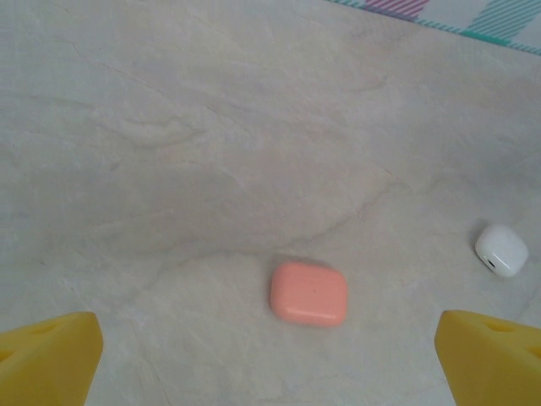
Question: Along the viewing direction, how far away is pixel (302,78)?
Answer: about 36.6 cm

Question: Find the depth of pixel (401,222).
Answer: about 31.9 cm

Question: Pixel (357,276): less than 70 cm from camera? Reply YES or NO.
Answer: YES

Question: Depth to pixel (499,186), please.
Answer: about 37.4 cm

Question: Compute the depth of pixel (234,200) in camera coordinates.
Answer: about 28.4 cm

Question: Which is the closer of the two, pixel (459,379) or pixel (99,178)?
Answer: pixel (459,379)

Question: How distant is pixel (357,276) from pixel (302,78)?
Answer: about 22.0 cm

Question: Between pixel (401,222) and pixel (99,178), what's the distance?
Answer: about 27.2 cm

